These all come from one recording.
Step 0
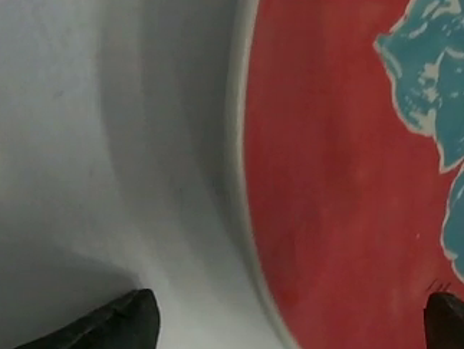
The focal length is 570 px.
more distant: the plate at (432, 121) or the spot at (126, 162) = the plate at (432, 121)
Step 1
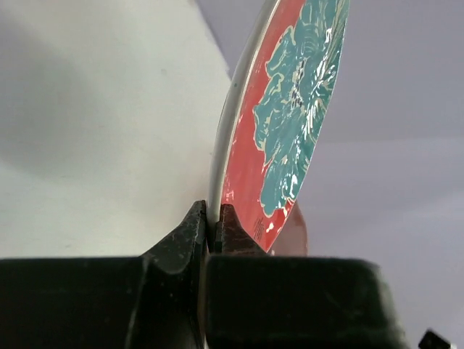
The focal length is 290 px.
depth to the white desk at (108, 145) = 35.0 cm
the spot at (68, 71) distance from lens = 29.8 cm
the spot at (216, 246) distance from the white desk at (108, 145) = 30.2 cm
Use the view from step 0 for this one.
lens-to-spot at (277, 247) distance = 15.0 cm
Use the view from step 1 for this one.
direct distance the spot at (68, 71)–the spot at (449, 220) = 95.9 cm
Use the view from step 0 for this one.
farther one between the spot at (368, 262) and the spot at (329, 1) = the spot at (368, 262)
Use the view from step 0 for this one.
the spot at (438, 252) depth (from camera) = 21.5 cm
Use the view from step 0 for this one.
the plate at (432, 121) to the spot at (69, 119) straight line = 12.3 cm
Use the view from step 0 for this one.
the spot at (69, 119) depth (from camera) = 13.0 cm
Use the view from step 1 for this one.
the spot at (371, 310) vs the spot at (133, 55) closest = the spot at (371, 310)
